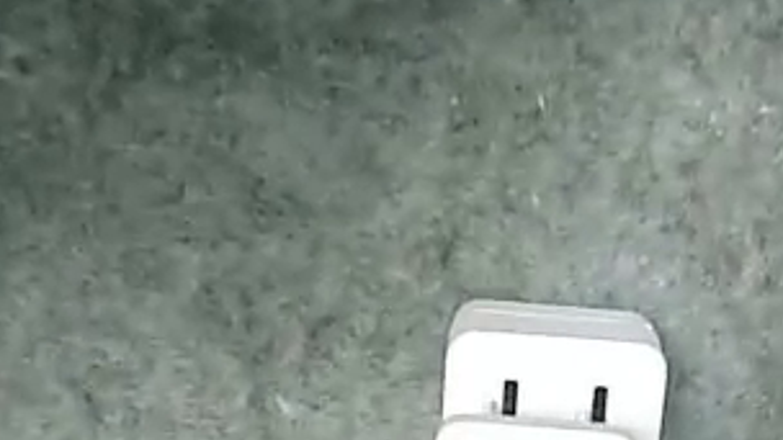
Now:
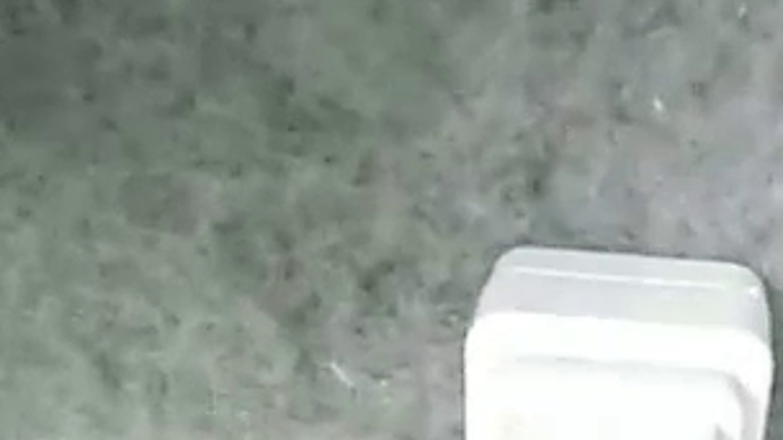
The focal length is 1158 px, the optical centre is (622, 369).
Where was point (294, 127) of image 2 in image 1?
[262, 212]
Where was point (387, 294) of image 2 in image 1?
[325, 342]
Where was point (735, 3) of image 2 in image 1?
[589, 130]
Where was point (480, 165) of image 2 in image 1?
[403, 243]
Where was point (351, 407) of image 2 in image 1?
[292, 433]
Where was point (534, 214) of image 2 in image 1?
[443, 280]
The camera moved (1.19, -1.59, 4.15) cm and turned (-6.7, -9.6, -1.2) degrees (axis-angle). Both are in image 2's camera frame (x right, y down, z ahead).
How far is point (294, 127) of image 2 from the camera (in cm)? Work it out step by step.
In image 1: (262, 212)
Lens distortion: small
Without the rotation = (262, 212) rotated by (6.7, 9.6, 1.2) degrees = (465, 74)
Parallax in x = 465 − 294 = 171 px
Pixels from centre = 465 − 622 = -157 px
Depth = (focal length × move right − pixels from centre × move ahead) / parallax = (1158 × 1.19 − (-157) × 4.15) / 171 = (1378.02 − (-651.55)) / 171 = 2029.57 / 171 = 11.9 cm
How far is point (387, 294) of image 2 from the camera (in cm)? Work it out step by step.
In image 1: (325, 342)
Lens distortion: small
Without the rotation = (325, 342) rotated by (6.7, 9.6, 1.2) degrees = (525, 204)
Parallax in x = 525 − 387 = 138 px
Pixels from centre = 525 − 622 = -97 px
Depth = (focal length × move right − pixels from centre × move ahead) / parallax = (1158 × 1.19 − (-97) × 4.15) / 138 = (1378.02 − (-402.55)) / 138 = 1780.57 / 138 = 12.9 cm
